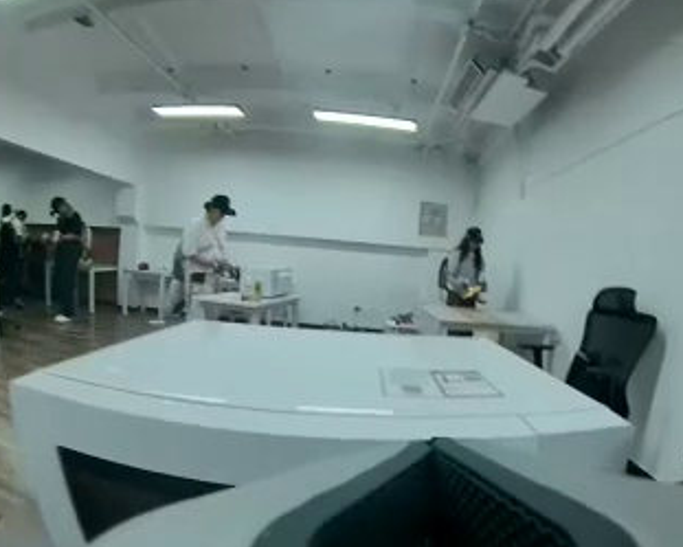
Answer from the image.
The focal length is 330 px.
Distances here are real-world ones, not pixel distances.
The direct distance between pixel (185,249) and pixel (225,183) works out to 2.51 metres.
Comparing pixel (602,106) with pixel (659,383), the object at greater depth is pixel (602,106).
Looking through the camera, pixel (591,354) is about 1.57 metres away.
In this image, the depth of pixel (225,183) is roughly 5.18 metres.
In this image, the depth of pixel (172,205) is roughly 5.22 metres.
